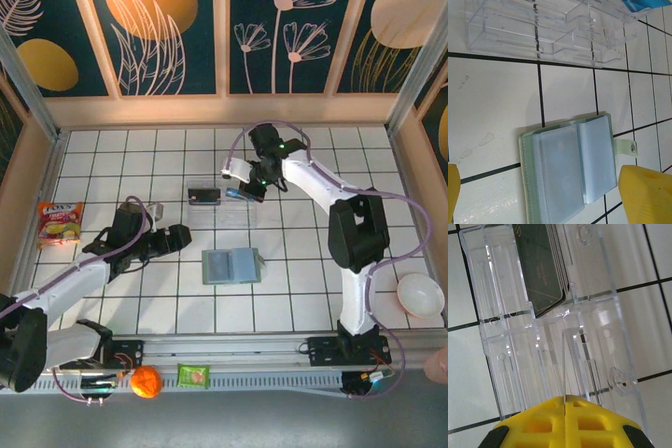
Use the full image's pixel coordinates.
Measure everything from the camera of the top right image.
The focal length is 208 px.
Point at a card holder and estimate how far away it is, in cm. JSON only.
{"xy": [570, 166], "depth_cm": 22.4}
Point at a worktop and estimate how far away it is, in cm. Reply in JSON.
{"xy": [489, 103], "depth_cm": 18.0}
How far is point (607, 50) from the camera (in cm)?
30.8
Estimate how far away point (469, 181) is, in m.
0.164
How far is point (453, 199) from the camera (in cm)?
8.9
